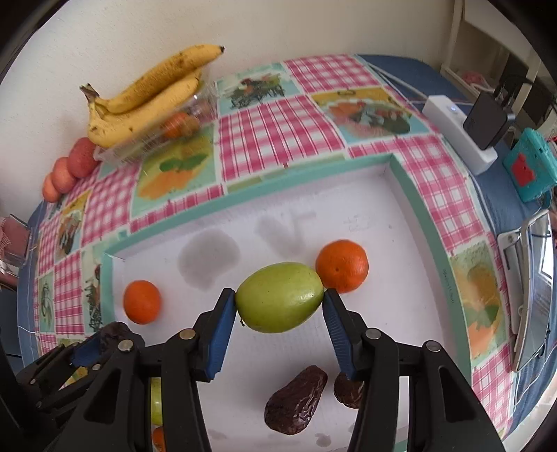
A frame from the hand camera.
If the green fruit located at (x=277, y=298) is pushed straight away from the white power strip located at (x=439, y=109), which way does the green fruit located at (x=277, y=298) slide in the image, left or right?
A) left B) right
A
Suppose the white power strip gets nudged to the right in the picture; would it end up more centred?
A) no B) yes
A
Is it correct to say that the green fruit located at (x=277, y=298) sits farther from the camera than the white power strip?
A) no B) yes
A
